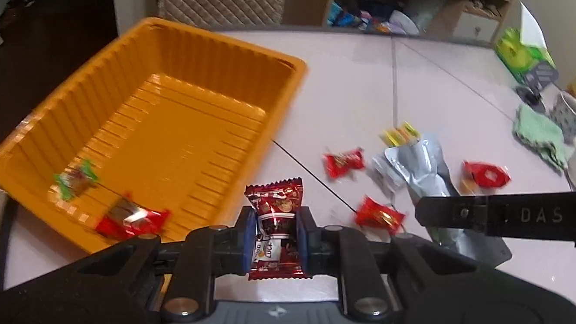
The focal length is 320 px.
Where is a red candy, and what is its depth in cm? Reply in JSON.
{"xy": [336, 164], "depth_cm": 32.6}
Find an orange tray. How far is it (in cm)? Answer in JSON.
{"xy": [175, 112], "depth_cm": 35.5}
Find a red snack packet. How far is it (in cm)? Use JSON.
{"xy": [375, 215], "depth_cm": 28.3}
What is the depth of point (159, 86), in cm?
38.0
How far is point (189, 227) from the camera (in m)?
0.264
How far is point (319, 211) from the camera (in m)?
0.300
